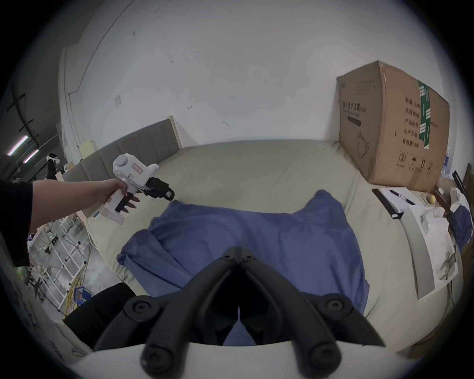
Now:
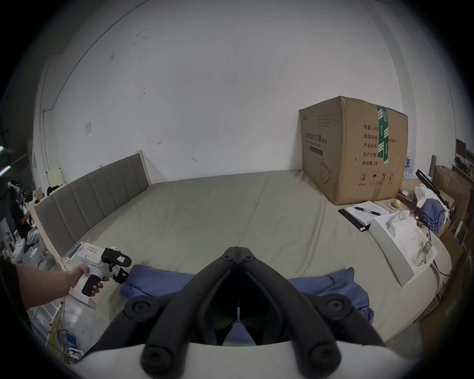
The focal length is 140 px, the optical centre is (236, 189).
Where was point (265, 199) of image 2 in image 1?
[295, 166]
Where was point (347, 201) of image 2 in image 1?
[382, 182]
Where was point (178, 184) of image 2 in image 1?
[208, 148]
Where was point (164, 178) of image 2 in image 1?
[195, 142]
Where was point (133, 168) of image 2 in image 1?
[163, 133]
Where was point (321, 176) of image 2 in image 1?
[357, 149]
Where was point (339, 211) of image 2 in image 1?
[373, 190]
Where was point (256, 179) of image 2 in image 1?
[288, 145]
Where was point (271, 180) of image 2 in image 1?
[304, 148]
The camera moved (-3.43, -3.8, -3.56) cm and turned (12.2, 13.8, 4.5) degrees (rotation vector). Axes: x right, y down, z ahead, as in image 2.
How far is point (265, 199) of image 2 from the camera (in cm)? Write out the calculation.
Match in image 1: (295, 166)
Lens distortion: small
With the camera's turn undone = (295, 166) rotated by (-12.2, -13.8, -4.5) degrees = (257, 194)
Parallax in x = 257 - 265 = -8 px, too small to triangulate
Depth by eye: about 71.0 cm
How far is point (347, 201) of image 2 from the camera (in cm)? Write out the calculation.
Match in image 1: (382, 182)
Lens distortion: too large to triangulate
Depth by eye: about 55.0 cm
